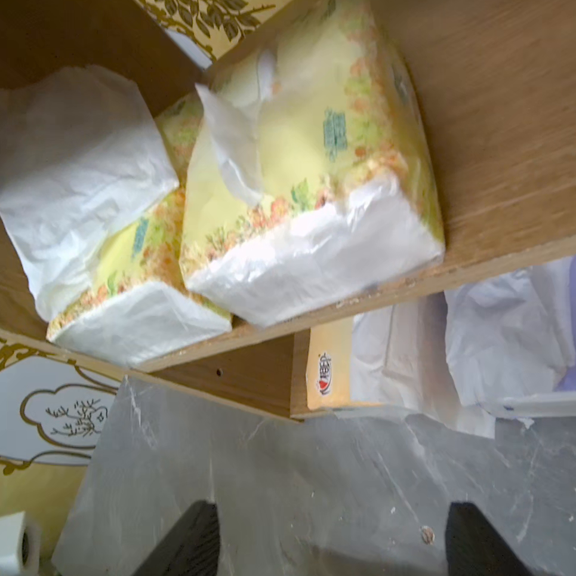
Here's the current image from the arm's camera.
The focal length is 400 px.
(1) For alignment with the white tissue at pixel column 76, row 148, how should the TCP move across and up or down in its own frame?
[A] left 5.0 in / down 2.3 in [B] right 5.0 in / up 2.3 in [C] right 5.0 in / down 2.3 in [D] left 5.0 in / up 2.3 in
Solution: D
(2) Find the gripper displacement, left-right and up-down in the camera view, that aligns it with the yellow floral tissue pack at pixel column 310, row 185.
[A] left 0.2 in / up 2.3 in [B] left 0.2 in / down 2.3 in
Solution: A
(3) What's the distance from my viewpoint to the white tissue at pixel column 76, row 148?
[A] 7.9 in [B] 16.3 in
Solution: A
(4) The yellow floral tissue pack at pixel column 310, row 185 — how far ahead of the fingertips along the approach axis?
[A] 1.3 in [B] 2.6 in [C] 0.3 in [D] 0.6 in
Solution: B
